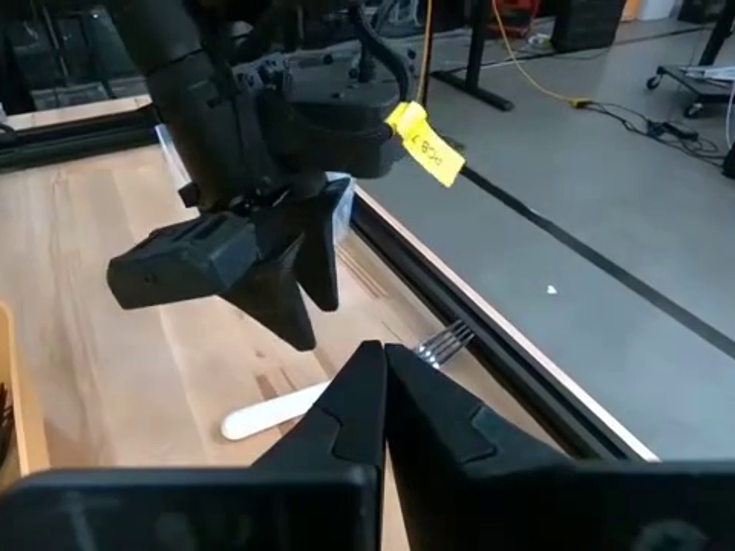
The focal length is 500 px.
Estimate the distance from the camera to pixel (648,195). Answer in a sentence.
It's 235.9 cm away.
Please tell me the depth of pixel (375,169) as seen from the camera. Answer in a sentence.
Pixel (375,169) sits about 22.8 cm away.
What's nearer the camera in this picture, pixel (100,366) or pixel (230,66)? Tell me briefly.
Closer: pixel (230,66)
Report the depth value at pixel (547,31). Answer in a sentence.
That's 432.5 cm.
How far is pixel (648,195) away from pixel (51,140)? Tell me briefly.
About 246.0 cm apart.
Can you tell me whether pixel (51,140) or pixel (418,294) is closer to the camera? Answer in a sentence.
It looks like pixel (418,294) is nearer.
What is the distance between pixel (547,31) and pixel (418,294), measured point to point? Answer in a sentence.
That's roughly 470.8 cm.
